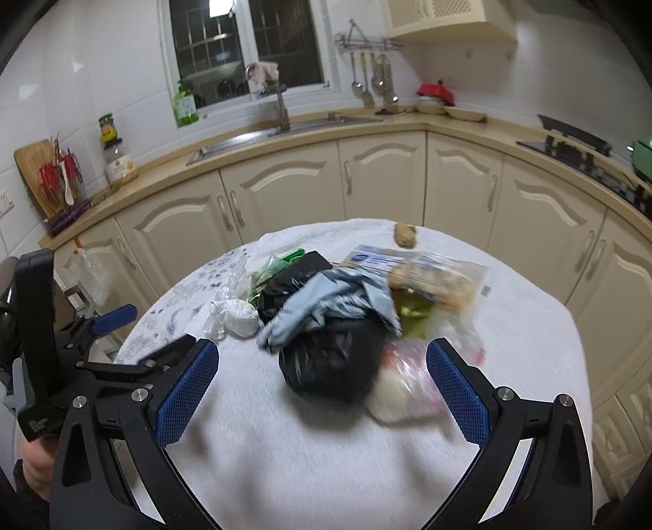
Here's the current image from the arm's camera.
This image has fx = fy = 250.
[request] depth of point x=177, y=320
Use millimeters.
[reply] 284mm
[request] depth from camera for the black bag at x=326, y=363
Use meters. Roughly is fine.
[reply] 0.13m
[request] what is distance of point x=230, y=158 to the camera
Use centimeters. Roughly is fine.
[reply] 72cm
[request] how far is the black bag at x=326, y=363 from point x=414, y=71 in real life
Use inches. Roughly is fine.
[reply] 70in
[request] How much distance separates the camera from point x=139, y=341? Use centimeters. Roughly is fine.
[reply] 26cm
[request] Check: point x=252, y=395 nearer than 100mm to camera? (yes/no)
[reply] No
